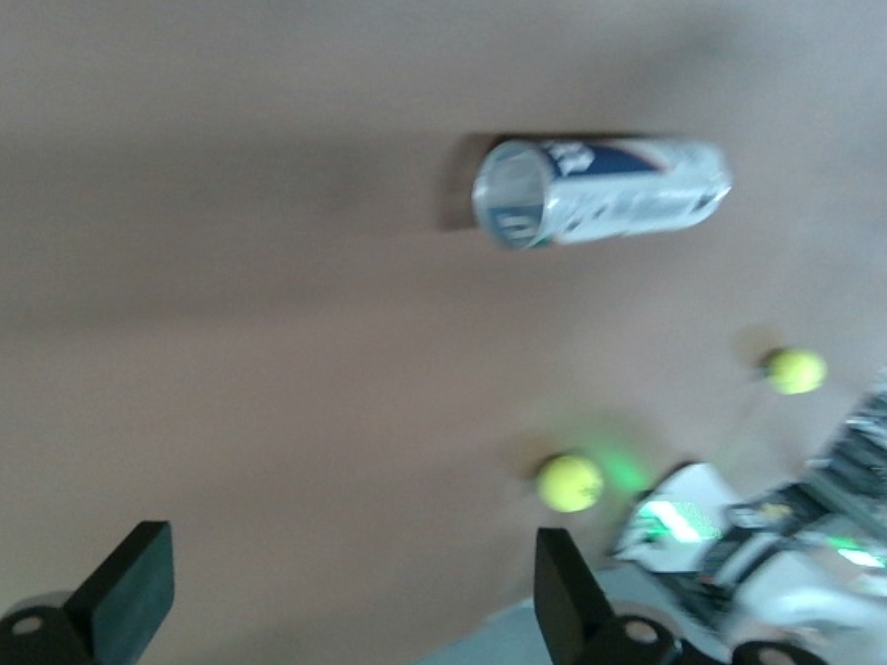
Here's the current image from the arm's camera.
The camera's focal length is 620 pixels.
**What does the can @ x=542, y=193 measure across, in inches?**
approximately 2.8 in

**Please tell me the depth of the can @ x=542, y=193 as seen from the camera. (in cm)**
approximately 41.7 cm

